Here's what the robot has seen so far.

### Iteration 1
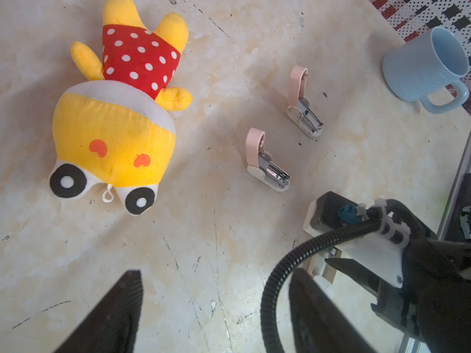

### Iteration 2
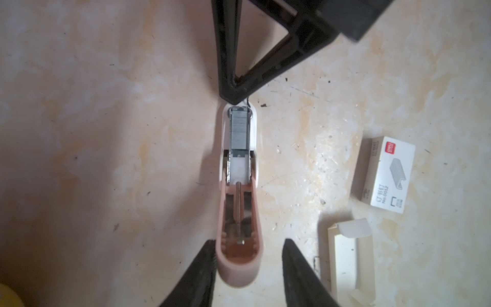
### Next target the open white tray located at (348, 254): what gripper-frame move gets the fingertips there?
right by 8.8 cm, down by 5.6 cm, forward by 3.6 cm

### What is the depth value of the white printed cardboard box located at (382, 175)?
14.0 cm

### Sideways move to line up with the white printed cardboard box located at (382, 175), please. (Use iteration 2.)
right by 10.9 cm

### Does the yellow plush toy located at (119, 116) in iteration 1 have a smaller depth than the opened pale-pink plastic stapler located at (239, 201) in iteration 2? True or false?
false

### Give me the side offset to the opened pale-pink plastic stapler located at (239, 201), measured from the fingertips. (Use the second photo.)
left by 0.5 cm

